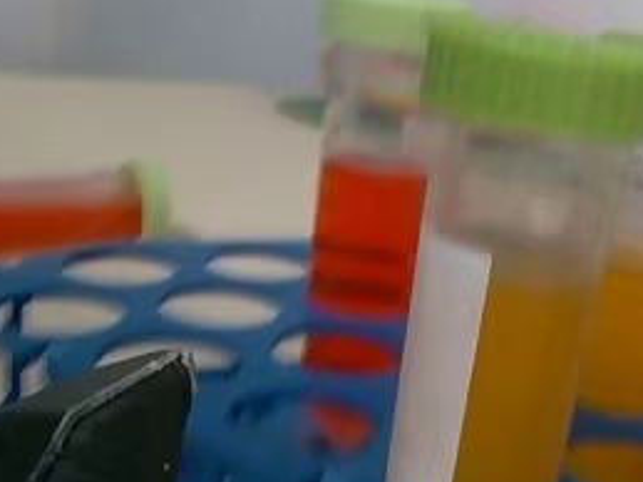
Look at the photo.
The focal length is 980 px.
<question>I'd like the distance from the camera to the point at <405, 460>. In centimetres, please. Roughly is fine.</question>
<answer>16 centimetres</answer>
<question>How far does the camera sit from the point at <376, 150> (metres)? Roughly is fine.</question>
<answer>0.23 metres</answer>
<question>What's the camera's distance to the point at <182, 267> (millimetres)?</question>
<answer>265 millimetres</answer>
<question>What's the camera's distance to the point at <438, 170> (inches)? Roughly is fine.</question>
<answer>6 inches</answer>
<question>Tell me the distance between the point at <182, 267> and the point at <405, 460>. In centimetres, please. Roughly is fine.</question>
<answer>12 centimetres</answer>
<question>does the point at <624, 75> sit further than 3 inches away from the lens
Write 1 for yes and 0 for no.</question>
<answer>1</answer>
